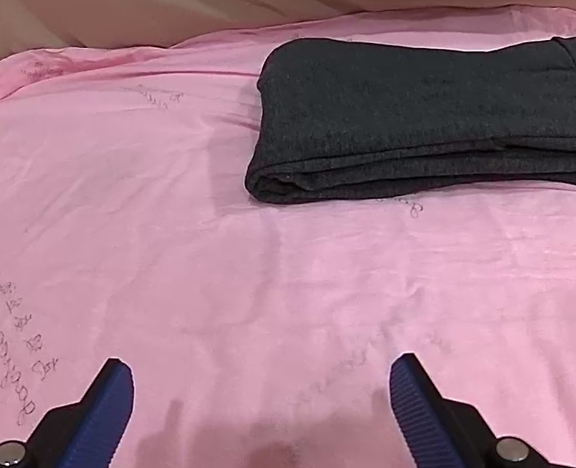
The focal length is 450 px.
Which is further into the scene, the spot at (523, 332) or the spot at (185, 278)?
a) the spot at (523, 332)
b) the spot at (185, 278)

b

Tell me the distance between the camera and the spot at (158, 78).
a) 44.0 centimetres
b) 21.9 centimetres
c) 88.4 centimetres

a

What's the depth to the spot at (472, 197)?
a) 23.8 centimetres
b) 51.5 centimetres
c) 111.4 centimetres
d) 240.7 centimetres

a

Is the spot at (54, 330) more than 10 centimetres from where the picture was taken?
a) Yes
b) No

a

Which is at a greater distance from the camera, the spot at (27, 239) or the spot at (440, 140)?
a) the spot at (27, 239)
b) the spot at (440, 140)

a

